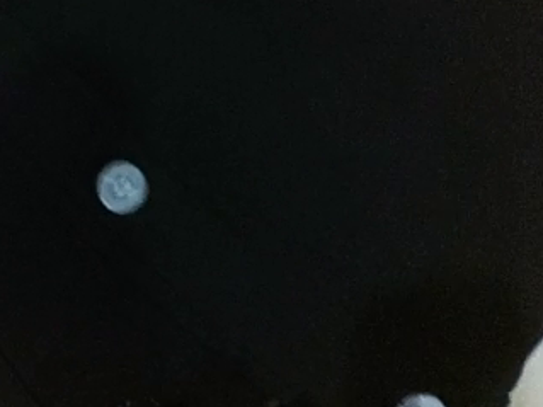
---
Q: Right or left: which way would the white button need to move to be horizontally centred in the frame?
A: right
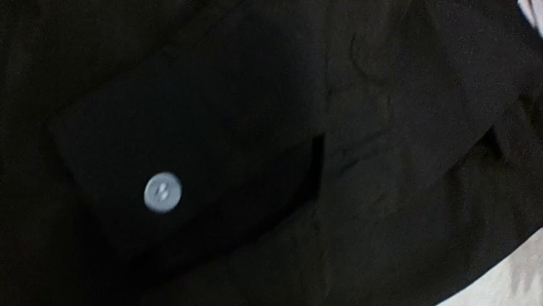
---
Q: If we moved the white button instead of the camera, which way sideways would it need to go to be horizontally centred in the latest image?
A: right
